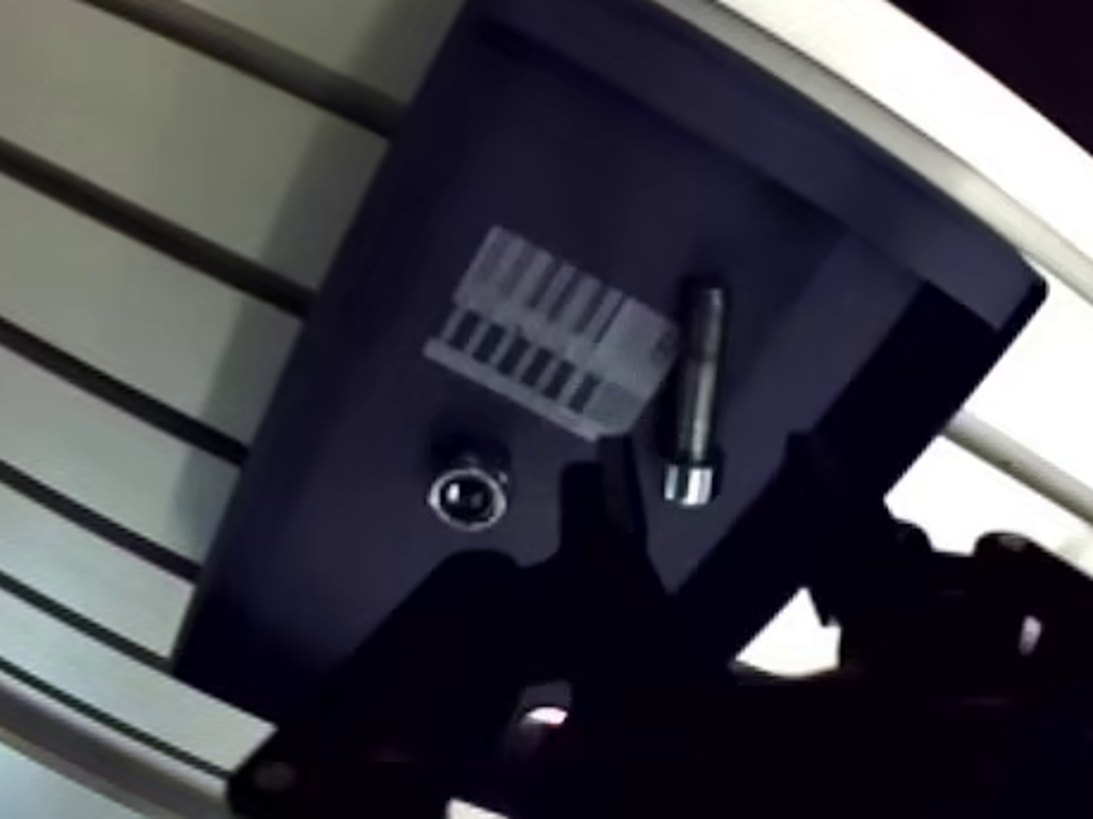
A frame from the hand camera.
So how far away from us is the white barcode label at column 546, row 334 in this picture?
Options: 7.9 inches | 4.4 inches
7.9 inches

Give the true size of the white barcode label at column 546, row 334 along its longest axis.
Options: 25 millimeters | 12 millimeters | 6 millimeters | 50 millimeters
50 millimeters

